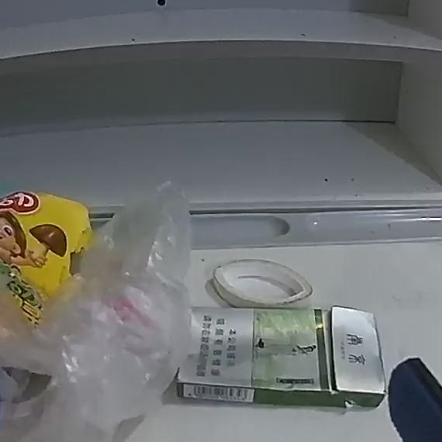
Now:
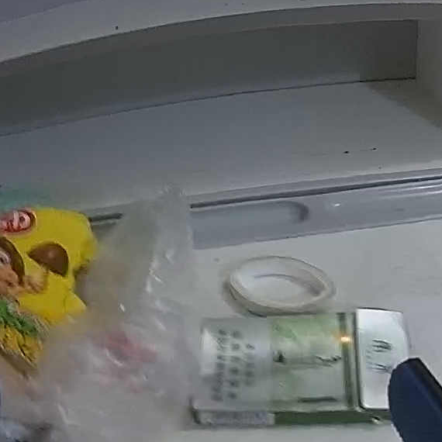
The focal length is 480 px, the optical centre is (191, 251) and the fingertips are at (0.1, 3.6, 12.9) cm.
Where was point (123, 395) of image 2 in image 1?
[123, 353]
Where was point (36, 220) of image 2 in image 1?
[40, 203]
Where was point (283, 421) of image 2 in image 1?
[262, 398]
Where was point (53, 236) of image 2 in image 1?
[54, 219]
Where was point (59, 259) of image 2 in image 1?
[58, 241]
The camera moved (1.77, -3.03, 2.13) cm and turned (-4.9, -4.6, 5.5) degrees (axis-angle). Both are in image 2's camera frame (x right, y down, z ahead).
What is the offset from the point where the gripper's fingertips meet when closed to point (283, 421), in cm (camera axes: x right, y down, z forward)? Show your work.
Match in image 1: (262, 398)
Lens distortion: noticeable, but triangulation still works here
Without the rotation = (262, 398) rotated by (4.9, 4.6, -5.5) degrees = (312, 347)
Shift in y = 347 - 421 = -74 px
Pixels from centre = 347 - 251 = 96 px
Depth = (focal length * move down - pixels from centre * move ahead) / shift = (480 * (-3.03) - 96 * 2.13) / (-74) = (-1454.4 - 204.48) / (-74) = -1658.88 / (-74) = 22.4 cm
Right of the camera: about 4.5 cm
Down from the camera: about 8.4 cm
Offset = (right, down, depth) - fingertips = (4.5, 8.4, 22.4) - (0.1, 3.6, 12.9) = (4.4, 4.8, 9.5) cm
Is that point where the fingertips would close? no
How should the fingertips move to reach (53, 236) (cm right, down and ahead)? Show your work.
Match in image 1: (54, 219)
Lens distortion: small
Without the rotation = (54, 219) rotated by (4.9, 4.6, -5.5) degrees = (90, 190)
Shift in y = 190 - 236 = -46 px
Pixels from centre = 190 - 251 = -61 px
Depth = (focal length * move down - pixels from centre * move ahead) / shift = (480 * (-3.03) - (-61) * 2.13) / (-46) = (-1454.4 - (-129.93)) / (-46) = -1324.47 / (-46) = 28.8 cm
Right of the camera: about -8.5 cm
Down from the camera: about -0.9 cm
Offset = (right, down, depth) - fingertips = (-8.5, -0.9, 28.8) - (0.1, 3.6, 12.9) = (-8.6, -4.5, 15.9) cm
Is that point where the fingertips would close? no
